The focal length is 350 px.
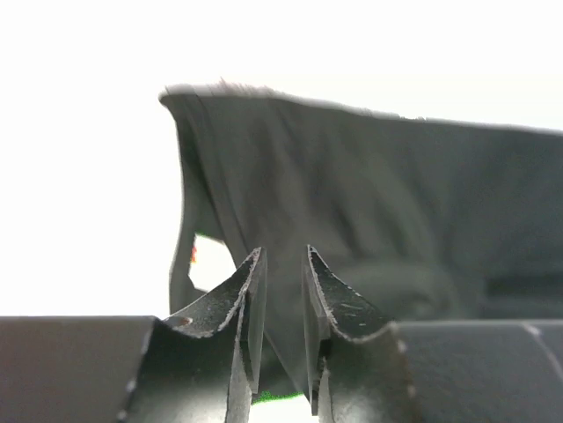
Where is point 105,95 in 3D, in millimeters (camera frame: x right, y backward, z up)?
(-80, -151, 52)

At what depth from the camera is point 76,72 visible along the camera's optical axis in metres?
0.14

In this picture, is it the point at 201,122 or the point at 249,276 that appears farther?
the point at 201,122

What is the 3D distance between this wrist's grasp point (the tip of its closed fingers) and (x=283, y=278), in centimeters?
7.4

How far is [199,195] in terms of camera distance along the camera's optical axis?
183 mm

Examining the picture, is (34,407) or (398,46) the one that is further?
(398,46)

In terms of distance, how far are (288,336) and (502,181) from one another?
18.0 cm

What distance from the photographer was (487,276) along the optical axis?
26.9cm

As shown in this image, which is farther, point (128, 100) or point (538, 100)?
point (538, 100)

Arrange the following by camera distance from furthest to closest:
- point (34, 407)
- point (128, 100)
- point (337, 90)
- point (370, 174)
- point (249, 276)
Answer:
point (370, 174) → point (337, 90) → point (128, 100) → point (249, 276) → point (34, 407)

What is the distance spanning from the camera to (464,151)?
0.21 m

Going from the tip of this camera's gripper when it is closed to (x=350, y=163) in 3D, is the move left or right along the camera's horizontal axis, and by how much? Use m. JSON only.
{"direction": "right", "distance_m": 0.038}

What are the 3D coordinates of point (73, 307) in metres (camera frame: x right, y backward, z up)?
(-0.120, -0.193, -0.053)

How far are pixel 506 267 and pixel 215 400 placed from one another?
0.28m

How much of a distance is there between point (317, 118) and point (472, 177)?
0.12 metres

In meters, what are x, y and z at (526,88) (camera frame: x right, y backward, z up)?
(0.144, -0.204, 0.074)

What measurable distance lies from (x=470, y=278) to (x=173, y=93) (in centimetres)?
24.6

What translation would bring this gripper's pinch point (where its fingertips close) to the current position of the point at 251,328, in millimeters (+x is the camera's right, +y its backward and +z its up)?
(-9, 45, -16)

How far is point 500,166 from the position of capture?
22.6cm

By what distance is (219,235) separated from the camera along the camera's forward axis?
0.20 meters

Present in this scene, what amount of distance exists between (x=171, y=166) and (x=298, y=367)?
0.564ft

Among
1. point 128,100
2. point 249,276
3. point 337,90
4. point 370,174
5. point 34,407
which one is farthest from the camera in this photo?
point 370,174

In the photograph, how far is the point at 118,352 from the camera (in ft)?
0.11

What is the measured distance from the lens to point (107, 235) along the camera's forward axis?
0.590ft

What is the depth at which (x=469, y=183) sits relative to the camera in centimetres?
22.5

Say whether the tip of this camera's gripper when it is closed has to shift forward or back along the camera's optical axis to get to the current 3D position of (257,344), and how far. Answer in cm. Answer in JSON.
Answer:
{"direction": "back", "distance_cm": 2.2}

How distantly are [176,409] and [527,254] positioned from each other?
29.9cm
